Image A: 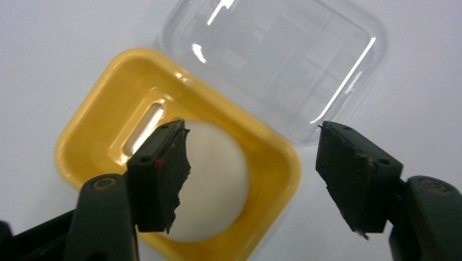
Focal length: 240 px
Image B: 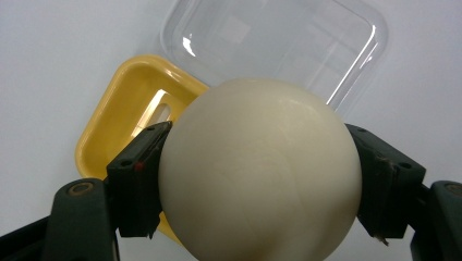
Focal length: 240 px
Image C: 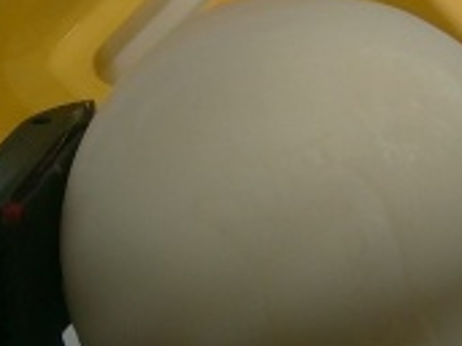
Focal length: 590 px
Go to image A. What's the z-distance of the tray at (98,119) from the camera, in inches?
about 5.7 inches
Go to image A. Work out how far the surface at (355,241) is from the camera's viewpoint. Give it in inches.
about 6.3 inches
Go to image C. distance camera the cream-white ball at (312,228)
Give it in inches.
about 2.7 inches
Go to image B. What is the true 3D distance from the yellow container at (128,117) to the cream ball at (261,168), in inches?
about 5.0 inches
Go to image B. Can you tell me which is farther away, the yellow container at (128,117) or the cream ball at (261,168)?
the yellow container
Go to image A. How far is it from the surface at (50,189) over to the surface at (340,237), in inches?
about 8.3 inches
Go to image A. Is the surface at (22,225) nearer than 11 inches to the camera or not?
yes
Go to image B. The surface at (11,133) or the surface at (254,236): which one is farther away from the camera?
the surface at (11,133)
